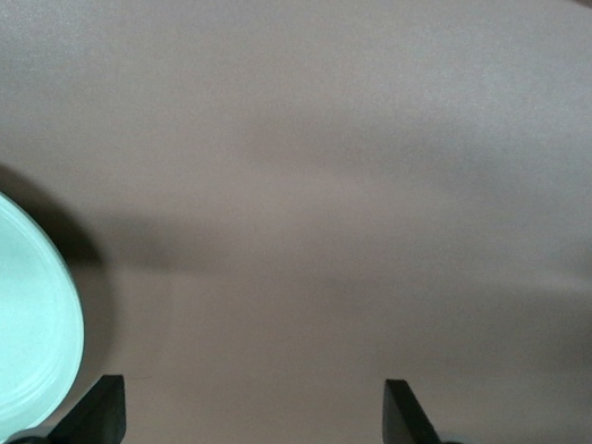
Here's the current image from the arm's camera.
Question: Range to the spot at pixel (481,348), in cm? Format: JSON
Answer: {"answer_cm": 33.1}

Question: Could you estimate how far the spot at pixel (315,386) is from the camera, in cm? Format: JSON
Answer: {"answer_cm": 32.2}

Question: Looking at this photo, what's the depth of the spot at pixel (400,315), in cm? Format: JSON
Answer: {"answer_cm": 31.2}

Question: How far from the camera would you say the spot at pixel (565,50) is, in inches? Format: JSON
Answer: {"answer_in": 10.6}

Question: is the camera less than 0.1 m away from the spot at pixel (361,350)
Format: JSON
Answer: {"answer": false}

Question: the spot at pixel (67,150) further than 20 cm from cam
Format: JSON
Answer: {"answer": true}

